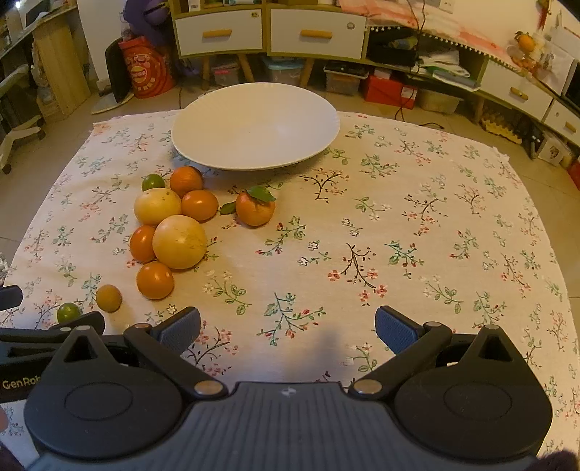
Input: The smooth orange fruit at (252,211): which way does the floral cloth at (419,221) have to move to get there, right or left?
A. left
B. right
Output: A.
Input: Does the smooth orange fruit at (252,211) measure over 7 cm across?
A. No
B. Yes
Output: A.
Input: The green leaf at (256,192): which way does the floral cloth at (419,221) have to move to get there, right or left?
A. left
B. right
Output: A.
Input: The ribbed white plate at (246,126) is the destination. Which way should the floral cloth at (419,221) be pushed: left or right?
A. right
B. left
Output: B.
